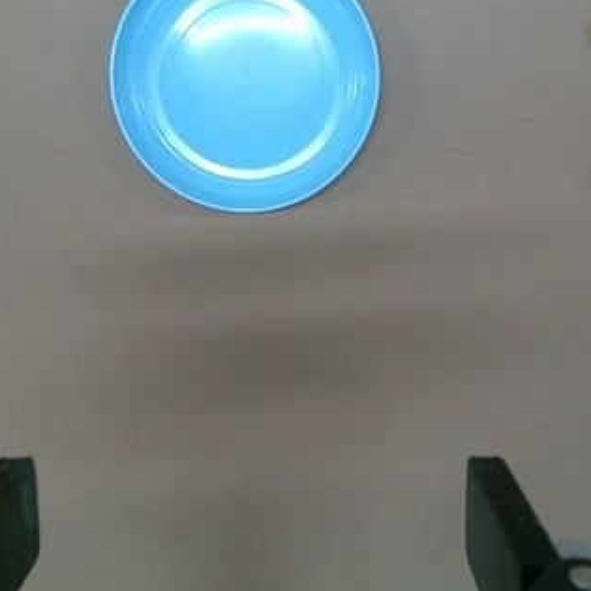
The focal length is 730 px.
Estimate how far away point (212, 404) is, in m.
0.594
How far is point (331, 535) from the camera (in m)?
0.613
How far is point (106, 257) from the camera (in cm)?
57.5
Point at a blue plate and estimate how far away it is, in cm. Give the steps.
Location: (246, 49)
Edge pixels: (111, 75), (378, 75)
Size in pixels = 378 − 111 = 267 px
Real size ≈ 19.5 cm
Distance from the camera = focal length × real size ÷ size in pixels = 730 × 19.5 ÷ 267 = 53.3 cm
